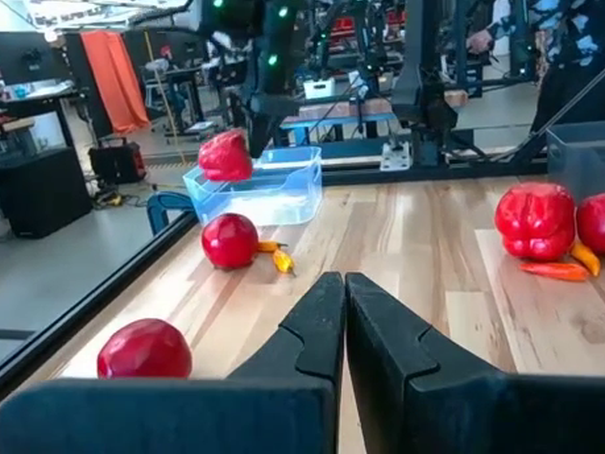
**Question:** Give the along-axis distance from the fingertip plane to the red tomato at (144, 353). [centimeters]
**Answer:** About 15.7 centimeters

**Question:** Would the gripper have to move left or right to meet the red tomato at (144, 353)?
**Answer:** Left

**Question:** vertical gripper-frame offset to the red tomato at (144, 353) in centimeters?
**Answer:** Down 13.8 centimeters

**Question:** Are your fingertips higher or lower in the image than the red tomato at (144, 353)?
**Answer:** Higher

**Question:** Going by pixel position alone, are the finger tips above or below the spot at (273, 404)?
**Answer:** Above

